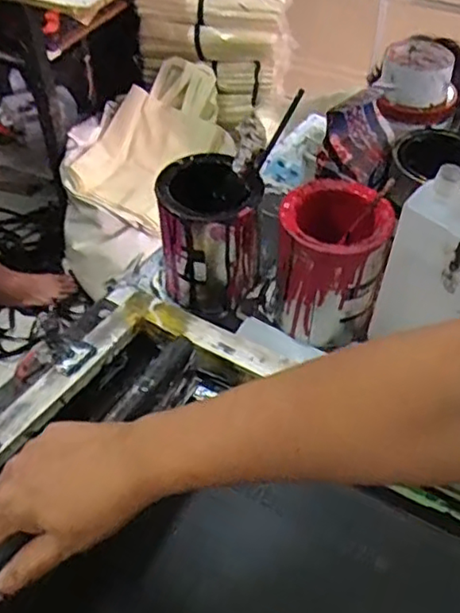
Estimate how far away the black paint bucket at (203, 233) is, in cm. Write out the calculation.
Edges: (211, 152), (211, 315)
True size ≈ 18.0 cm
Size in the image = 315 - 152 = 163 px
Focal length ≈ 620 px
Depth = focal length × true size / size in the image = 620 × 18.0 / 163 = 68.5 cm
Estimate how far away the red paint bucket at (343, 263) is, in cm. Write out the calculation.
Edges: (335, 179), (335, 348)
True size ≈ 17.6 cm
Size in the image = 348 - 179 = 169 px
Depth = focal length × true size / size in the image = 620 × 17.6 / 169 = 64.6 cm
